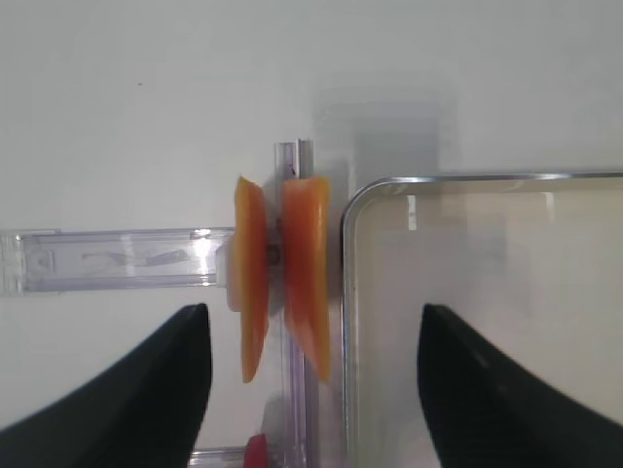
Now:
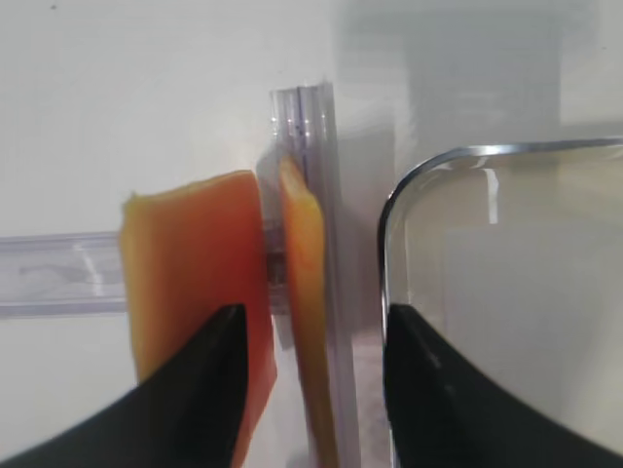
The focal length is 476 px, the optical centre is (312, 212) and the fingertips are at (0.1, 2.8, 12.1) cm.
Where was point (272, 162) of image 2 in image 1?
[272, 188]
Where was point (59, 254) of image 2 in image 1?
[114, 244]
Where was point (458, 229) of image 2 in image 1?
[388, 233]
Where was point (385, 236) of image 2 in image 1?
[344, 231]
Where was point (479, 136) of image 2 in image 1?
[399, 175]
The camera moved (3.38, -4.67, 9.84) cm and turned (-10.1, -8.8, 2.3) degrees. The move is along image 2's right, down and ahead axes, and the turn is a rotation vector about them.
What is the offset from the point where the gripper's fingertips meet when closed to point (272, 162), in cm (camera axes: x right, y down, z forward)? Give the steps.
Match in image 1: (272, 188)
Lens distortion: small
Corrected for the turn = (272, 188) rotated by (10.1, 8.8, -2.3) degrees = (343, 102)
Disparity in x = 343 − 272 = 71 px
Pixels from centre = 343 − 312 = 31 px
Depth = (focal length × move right − pixels from centre × move ahead) ÷ disparity = (476 × 3.38 − 31 × 9.84) ÷ 71 = (1608.88 − 305.04) ÷ 71 = 1303.84 ÷ 71 = 18.4 cm
Right of the camera = (x − centre x) × depth ÷ focal length = (272 − 312) × 18.4 ÷ 476 = -1.5 cm
Down from the camera = (y − centre y) × depth ÷ focal length = (162 − 212) × 18.4 ÷ 476 = -1.9 cm
Offset = (right, down, depth) − fingertips = (-1.5, -1.9, 18.4) − (0.1, 2.8, 12.1) = (-1.6, -4.7, 6.3) cm
Between the fingers? no
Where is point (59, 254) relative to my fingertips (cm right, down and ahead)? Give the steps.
Match in image 1: (114, 244)
Lens distortion: small
Corrected for the turn = (114, 244) rotated by (10.1, 8.8, -2.3) degrees = (195, 166)
Disparity in x = 195 − 59 = 136 px
Pixels from centre = 195 − 312 = -117 px
Depth = (focal length × move right − pixels from centre × move ahead) ÷ disparity = (476 × 3.38 − (-117) × 9.84) ÷ 136 = (1608.88 − (-1151.28)) ÷ 136 = 2760.16 ÷ 136 = 20.3 cm
Right of the camera = (x − centre x) × depth ÷ focal length = (59 − 312) × 20.3 ÷ 476 = -10.8 cm
Down from the camera = (y − centre y) × depth ÷ focal length = (254 − 212) × 20.3 ÷ 476 = 1.8 cm
Offset = (right, down, depth) − fingertips = (-10.8, 1.8, 20.3) − (0.1, 2.8, 12.1) = (-10.9, -1.0, 8.2) cm
Between the fingers? no
